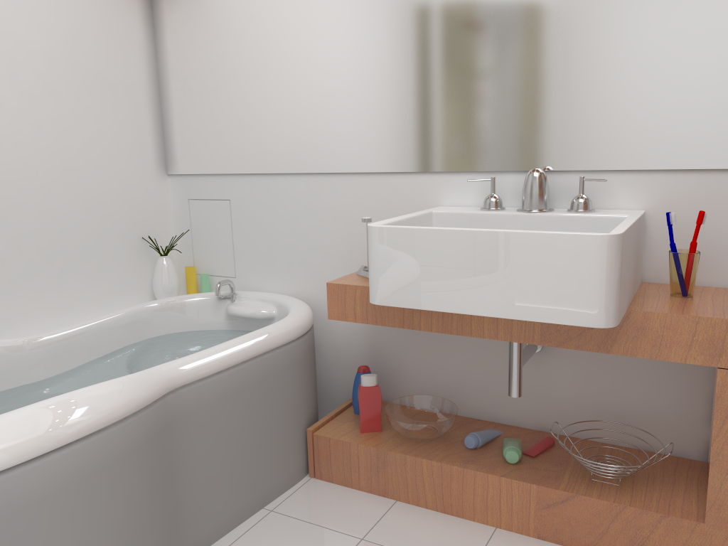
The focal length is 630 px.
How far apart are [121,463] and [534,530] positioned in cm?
117

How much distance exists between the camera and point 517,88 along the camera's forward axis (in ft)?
6.45

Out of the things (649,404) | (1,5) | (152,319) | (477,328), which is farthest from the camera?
(152,319)

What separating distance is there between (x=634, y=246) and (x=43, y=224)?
197 centimetres

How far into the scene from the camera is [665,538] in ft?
5.42

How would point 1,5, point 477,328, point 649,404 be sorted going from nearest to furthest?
point 477,328 < point 649,404 < point 1,5

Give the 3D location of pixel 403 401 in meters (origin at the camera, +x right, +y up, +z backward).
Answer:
(0.14, -0.46, -2.24)

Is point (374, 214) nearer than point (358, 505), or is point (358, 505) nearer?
point (358, 505)

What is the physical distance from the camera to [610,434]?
2.03 meters

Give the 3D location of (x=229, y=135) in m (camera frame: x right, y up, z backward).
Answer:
(-0.54, 0.56, -2.55)

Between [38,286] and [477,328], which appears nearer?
[477,328]

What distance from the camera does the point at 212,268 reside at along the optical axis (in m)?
2.75

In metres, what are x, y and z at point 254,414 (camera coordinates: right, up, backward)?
(-0.34, -0.44, -1.96)

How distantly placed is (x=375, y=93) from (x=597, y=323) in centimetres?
117

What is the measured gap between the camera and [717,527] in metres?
1.58

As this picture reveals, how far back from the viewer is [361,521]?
1944 mm

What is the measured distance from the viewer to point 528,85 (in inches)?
76.7

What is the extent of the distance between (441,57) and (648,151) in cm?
71

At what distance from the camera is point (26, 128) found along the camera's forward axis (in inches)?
86.3

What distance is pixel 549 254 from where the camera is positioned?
1473 millimetres

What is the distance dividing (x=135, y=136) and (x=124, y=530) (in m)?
1.70

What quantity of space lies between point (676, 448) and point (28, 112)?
7.91ft

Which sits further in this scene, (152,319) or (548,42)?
(152,319)
